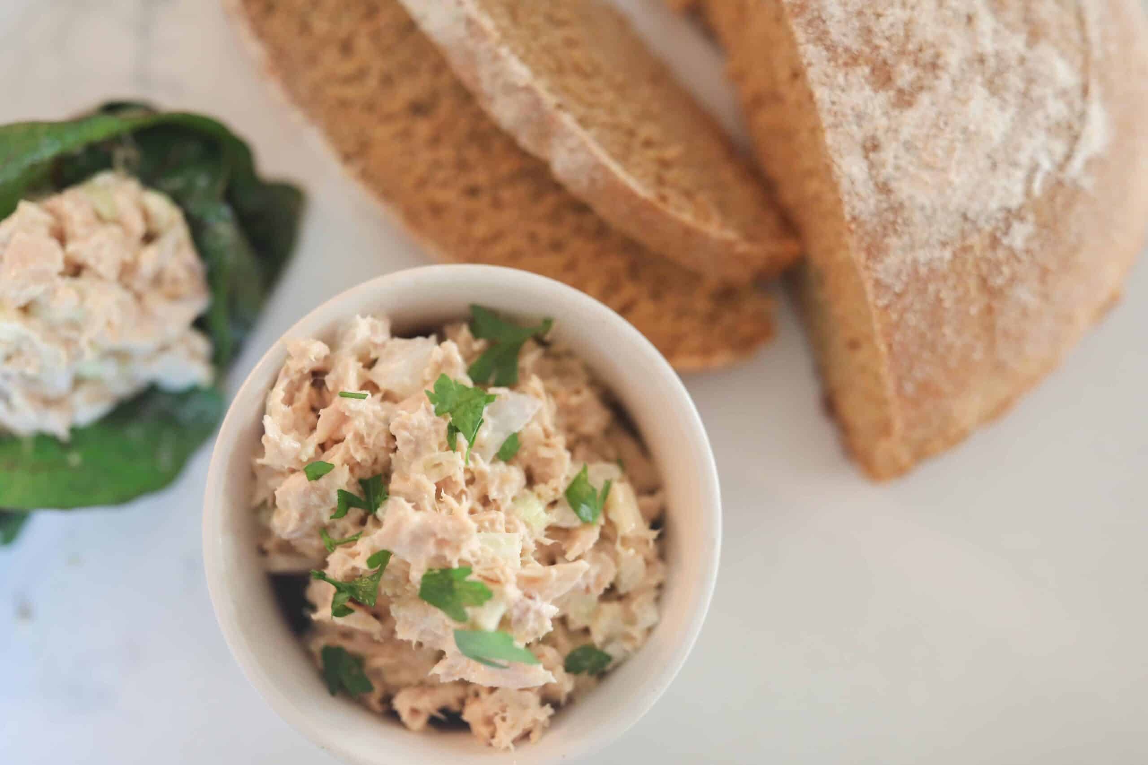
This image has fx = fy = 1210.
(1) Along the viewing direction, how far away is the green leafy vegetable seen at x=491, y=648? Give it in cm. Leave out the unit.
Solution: 22.7
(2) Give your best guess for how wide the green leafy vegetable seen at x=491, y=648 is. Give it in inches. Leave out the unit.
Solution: 0.3
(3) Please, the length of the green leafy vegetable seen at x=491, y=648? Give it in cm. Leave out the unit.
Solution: 1.6
